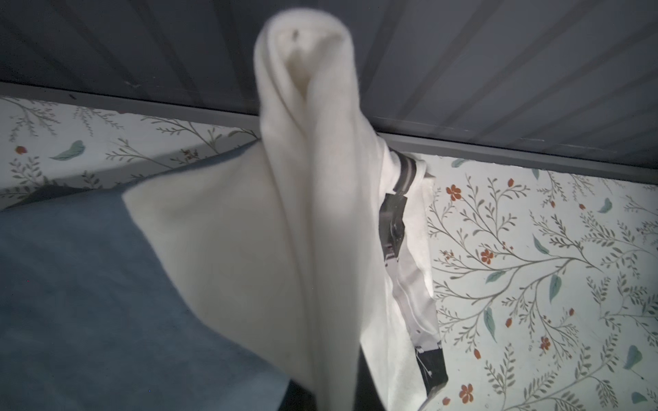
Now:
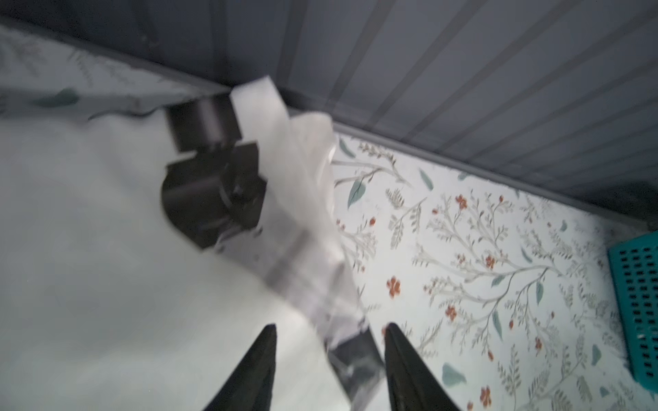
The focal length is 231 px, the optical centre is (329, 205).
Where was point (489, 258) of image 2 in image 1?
[486, 252]
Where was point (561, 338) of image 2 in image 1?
[581, 338]
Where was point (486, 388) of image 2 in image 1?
[468, 386]
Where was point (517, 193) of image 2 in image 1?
[536, 173]
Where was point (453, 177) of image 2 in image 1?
[446, 164]
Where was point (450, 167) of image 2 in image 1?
[442, 154]
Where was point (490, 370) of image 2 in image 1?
[475, 368]
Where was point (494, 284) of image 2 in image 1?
[489, 280]
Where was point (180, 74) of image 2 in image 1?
[162, 106]
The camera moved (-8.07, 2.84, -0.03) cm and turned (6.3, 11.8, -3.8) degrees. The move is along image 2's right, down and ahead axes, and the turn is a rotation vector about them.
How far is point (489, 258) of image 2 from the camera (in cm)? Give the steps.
Match in image 1: (486, 252)
Lens distortion: small
Corrected for the turn = (486, 252) rotated by (-6.3, -11.8, 3.8) degrees = (424, 281)
Disparity in x = 424 - 489 = -65 px
Pixels from centre = 424 - 329 = 95 px
Depth = (focal length * move right - pixels from centre * move ahead) / disparity = (231 * (-8.07) - 95 * (-0.03)) / (-65) = (-1864.17 - (-2.85)) / (-65) = -1861.32 / (-65) = 28.6 cm
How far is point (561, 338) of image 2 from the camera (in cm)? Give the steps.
Match in image 1: (581, 338)
Lens distortion: small, but non-square pixels can throw off triangulation
Depth: about 29.6 cm
